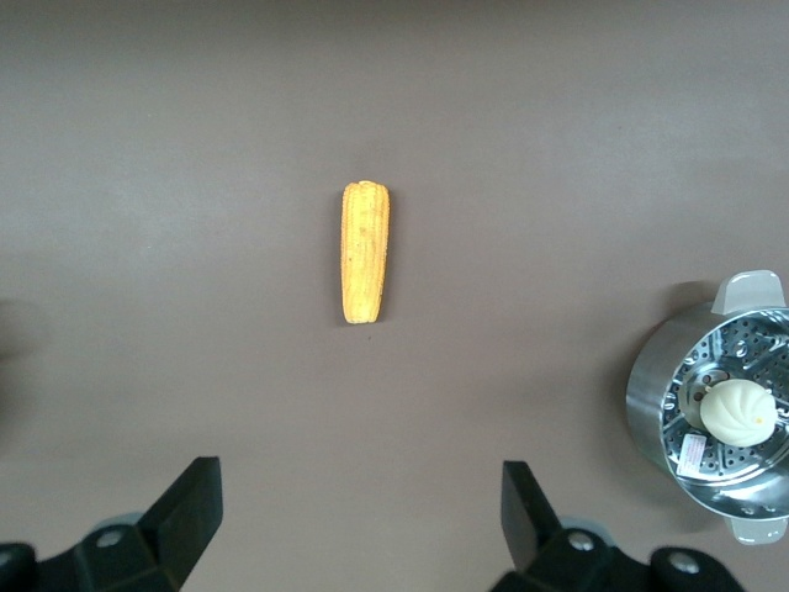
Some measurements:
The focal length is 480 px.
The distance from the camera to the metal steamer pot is 22.6 in.
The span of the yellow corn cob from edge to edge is 1.9 in.
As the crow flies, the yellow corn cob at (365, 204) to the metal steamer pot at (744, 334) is 19.0 in.
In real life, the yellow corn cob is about 6.1 in long.
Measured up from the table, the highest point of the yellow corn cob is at 1.9 in.
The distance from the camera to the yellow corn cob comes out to 19.9 in.
